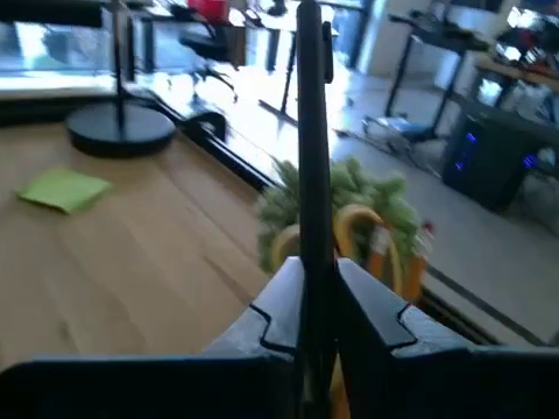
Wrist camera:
In this photo, does the spot at pixel <174, 89> lie less than 6 m from the point the shot was taken from? Format: JSON Answer: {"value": true}
Straight-line distance, the spot at pixel <144, 345> to the spot at pixel <346, 243>, in meters? Format: JSON Answer: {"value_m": 0.186}
Compute the depth of the spot at pixel <497, 171> in camera coordinates. Measure in meters. Format: JSON Answer: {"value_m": 2.540}
